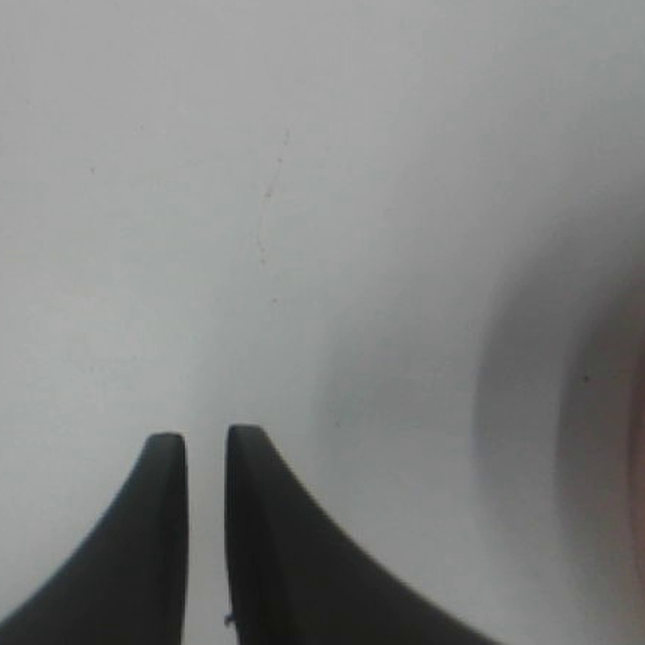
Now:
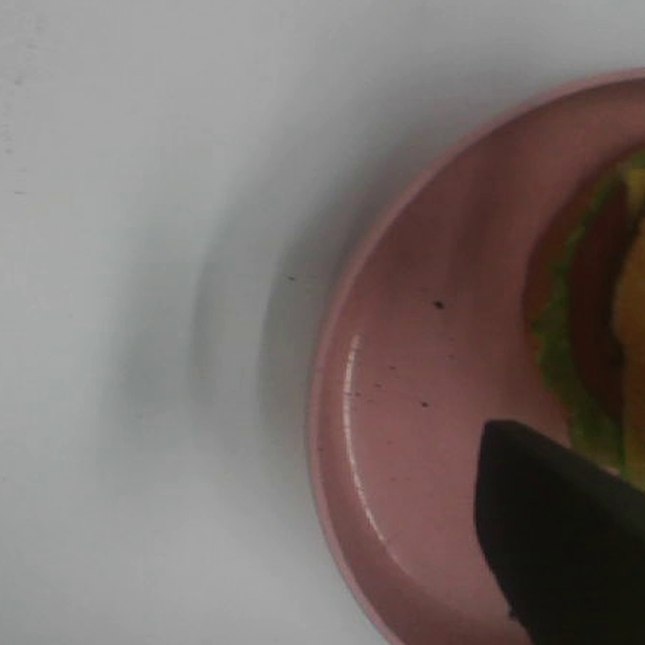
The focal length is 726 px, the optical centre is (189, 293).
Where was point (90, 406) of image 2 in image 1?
[382, 536]
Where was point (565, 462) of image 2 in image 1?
on the gripper
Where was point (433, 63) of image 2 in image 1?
out of view
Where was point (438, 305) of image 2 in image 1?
out of view
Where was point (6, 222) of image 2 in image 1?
[282, 342]
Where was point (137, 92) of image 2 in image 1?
[410, 204]
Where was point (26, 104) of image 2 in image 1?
[298, 225]
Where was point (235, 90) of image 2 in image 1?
[516, 193]
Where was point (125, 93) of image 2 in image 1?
[398, 206]
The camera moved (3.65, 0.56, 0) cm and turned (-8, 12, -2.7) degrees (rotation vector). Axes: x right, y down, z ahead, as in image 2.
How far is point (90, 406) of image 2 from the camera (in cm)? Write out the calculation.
Same point in image 1: (382, 536)
Lens distortion: small
Corrected for the turn = (382, 536) rotated by (8, -12, 2.7) degrees = (213, 427)
Shift in x = 213 - 90 = 123 px
Pixels from centre = 213 - 189 = 24 px
Depth = (focal length × move right - pixels from centre × move ahead) / shift = (726 × 3.65 - 24 × 0) / 123 = (2649.9 - 0) / 123 = 2649.9 / 123 = 21.5 cm
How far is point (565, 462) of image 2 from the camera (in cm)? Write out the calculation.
Same point in image 1: it moves with the camera, so can't triangulate
Depth ≈ 10.2 cm
